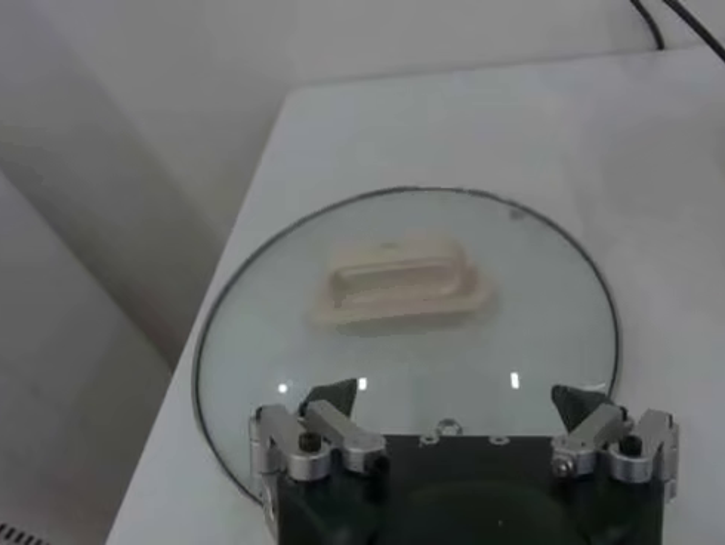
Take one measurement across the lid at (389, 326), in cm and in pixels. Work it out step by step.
Actual size ≈ 28.2 cm
Endpoints: (195, 362), (605, 287)
Apparent size = √((605 - 195)² + (362 - 287)²) = 417 px
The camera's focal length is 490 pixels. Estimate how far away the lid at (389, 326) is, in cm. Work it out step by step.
Depth = focal length · actual size / apparent size = 490 · 28.2 / 417 = 33.1 cm
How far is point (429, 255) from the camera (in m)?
0.29
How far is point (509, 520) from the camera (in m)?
0.13
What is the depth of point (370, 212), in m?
0.41
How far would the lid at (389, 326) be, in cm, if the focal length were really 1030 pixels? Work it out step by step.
Depth = focal length · actual size / apparent size = 1030 · 28.2 / 417 = 69.7 cm
